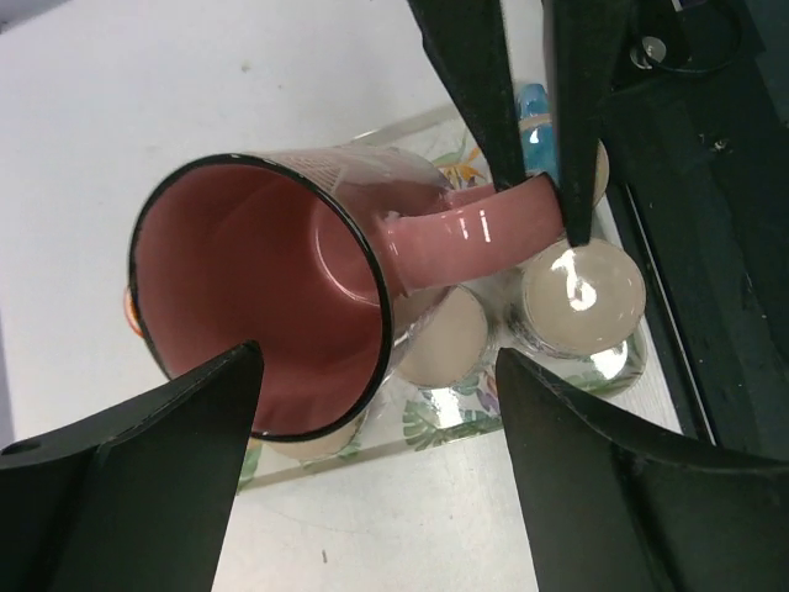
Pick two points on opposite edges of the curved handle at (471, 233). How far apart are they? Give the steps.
Real span: about 4.6 cm
Edge pixels: (392, 255), (558, 210)
Span in the image = sqrt((558 - 392)^2 + (255 - 210)^2) = 172 px
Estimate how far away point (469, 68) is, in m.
0.107
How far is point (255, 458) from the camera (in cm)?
49.0
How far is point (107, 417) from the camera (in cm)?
9.0
